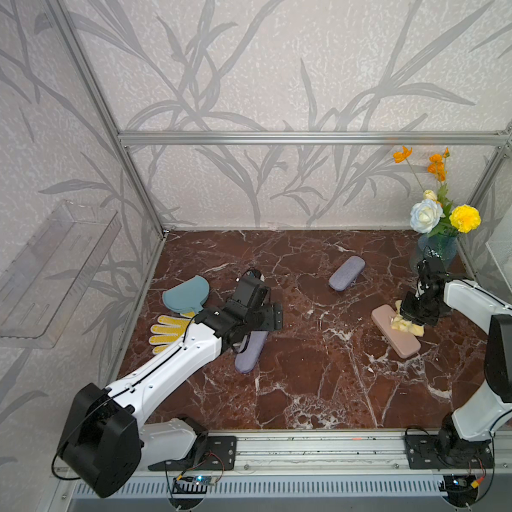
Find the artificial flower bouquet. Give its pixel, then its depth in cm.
(457, 220), 84.1 cm
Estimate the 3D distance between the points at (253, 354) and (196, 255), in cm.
46.9
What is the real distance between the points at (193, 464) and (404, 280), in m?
0.808
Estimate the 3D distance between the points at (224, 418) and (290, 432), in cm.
17.3
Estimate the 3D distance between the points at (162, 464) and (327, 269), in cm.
72.1
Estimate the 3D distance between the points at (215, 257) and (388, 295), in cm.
62.6
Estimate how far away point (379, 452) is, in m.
0.766
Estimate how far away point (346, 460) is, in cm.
74.3
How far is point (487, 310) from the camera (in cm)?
55.0
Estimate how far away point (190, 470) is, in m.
0.716
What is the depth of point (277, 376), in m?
0.875
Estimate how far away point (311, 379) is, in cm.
87.2
